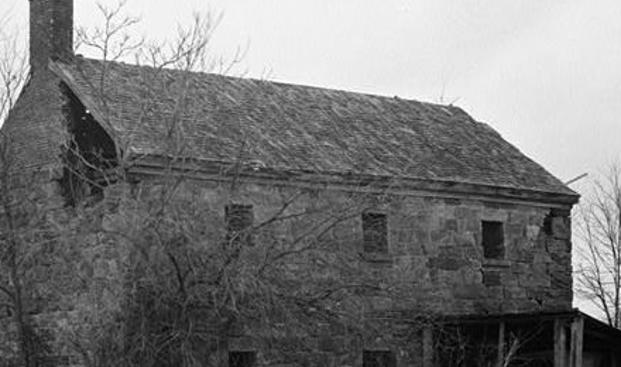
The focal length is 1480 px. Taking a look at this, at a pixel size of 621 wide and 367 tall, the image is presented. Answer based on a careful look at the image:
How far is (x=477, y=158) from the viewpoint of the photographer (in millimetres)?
30894

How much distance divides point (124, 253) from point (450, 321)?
7.70 meters

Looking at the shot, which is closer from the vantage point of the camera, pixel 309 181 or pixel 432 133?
pixel 309 181

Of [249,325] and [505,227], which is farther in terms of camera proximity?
[505,227]

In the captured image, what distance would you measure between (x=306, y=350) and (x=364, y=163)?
156 inches

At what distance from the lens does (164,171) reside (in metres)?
24.5

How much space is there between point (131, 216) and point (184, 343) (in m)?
2.17

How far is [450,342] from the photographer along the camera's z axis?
28.0 meters

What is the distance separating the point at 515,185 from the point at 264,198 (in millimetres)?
6605

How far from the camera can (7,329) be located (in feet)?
87.6

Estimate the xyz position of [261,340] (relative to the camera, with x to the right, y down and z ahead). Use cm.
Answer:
(-83, 269, 2529)

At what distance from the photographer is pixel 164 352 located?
2288 cm

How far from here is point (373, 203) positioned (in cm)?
2729

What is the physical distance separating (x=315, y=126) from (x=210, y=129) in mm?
2981

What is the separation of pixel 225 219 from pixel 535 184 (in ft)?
27.8

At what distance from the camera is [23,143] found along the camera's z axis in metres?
26.3

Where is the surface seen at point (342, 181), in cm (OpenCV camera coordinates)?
(57, -4, 2689)

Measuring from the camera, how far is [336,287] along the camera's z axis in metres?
26.3

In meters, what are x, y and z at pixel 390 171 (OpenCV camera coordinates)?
(1.48, -0.22, 28.04)

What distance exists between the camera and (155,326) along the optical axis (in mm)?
22870
